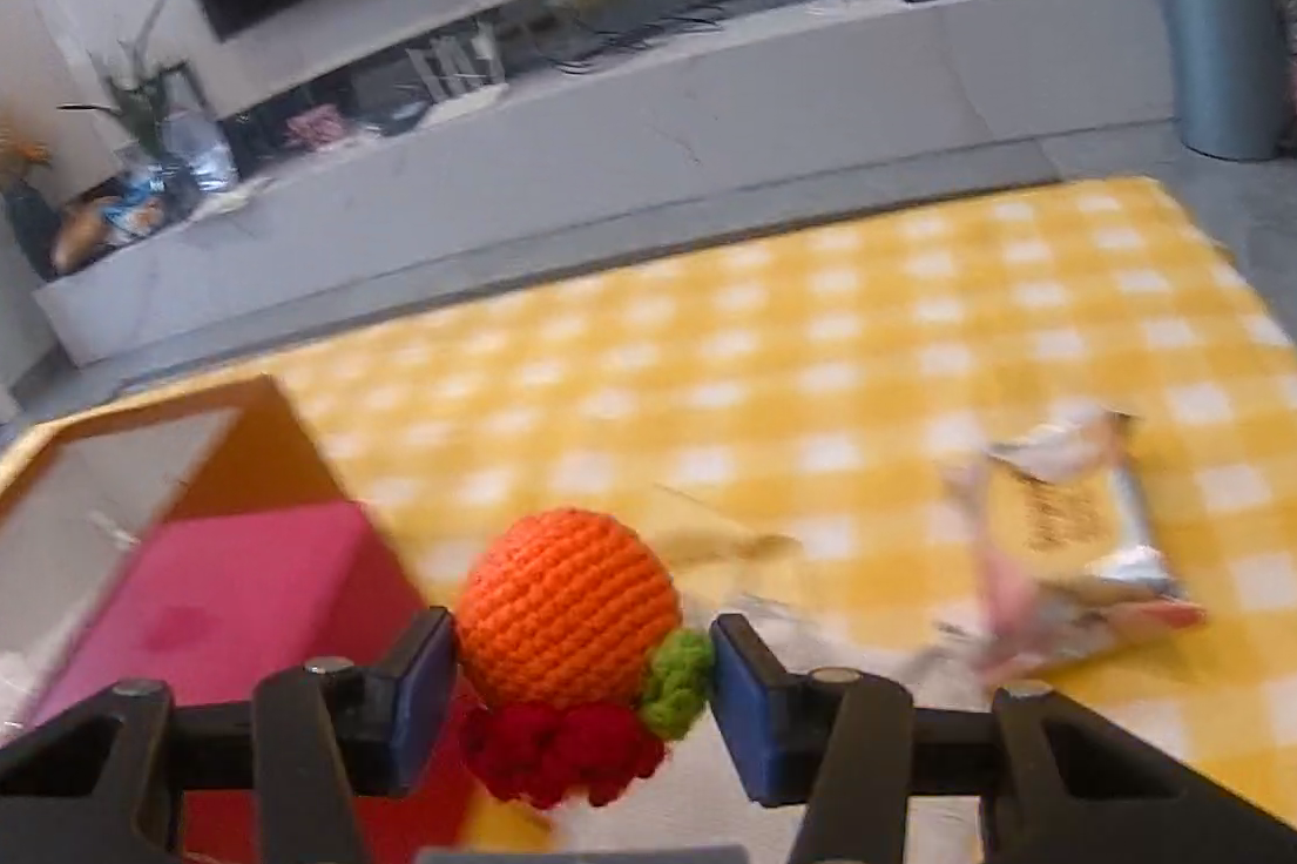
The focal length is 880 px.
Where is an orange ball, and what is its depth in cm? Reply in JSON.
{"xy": [562, 615], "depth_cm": 12.6}
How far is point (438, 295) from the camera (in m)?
1.885
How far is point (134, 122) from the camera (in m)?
2.111
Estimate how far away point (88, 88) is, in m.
2.258
